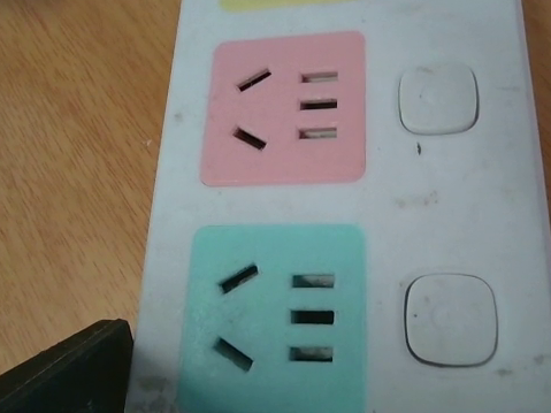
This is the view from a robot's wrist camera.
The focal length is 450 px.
[request] Is the white square button at (437, 94) on the gripper's right or left side?
[reply] right
[request] How far forward of the tool tip is the white square button at (437, 94), along the tool axis, in cm? Number only.
[reply] 1.6
[request] Which direction along each gripper axis, and how far, to get the fingertips on the long white power strip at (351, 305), in cm? Number only. Count right and up and forward as positive.
[reply] [0.3, 1.8, -0.9]
